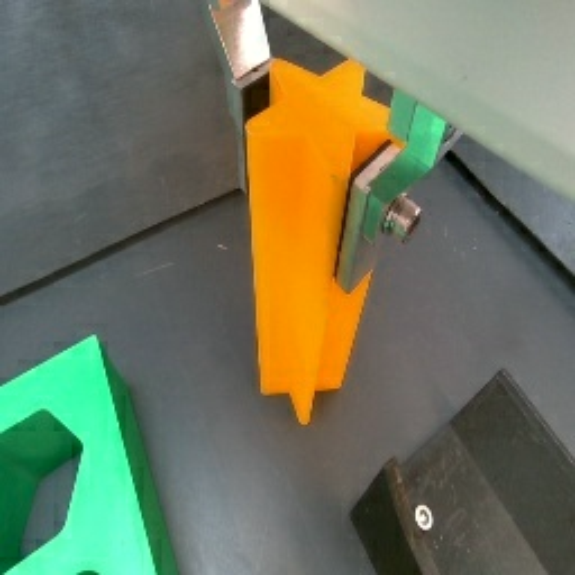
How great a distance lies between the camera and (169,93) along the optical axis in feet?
0.907

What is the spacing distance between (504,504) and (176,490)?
0.188m

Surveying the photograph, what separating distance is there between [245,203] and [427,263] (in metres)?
0.157

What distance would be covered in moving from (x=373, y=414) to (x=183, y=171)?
203 millimetres

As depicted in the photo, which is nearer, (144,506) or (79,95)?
(144,506)

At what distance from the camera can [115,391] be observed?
0.628ft

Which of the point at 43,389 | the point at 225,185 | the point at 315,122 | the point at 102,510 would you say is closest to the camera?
the point at 315,122

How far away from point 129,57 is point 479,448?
12.32 inches

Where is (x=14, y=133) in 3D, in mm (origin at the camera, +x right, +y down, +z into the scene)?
(-185, -82, 242)

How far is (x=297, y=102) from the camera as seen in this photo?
132mm

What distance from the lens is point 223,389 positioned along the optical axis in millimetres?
233

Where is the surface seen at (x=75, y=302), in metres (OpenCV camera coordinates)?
(-0.153, 0.007, 0.260)

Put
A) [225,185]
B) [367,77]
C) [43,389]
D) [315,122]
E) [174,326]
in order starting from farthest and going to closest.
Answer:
[367,77] → [225,185] → [174,326] → [43,389] → [315,122]

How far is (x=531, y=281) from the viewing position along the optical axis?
277 mm

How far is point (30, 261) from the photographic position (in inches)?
10.06

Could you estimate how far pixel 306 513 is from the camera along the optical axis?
0.658ft

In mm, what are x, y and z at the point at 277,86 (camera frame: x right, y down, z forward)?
(-1, -59, 136)

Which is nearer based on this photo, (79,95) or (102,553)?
(102,553)

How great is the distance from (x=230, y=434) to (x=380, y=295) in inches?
5.33

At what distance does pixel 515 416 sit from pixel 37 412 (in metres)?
0.254

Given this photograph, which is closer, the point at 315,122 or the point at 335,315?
the point at 315,122

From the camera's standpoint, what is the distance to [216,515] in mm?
199

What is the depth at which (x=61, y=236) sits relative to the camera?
0.857 feet
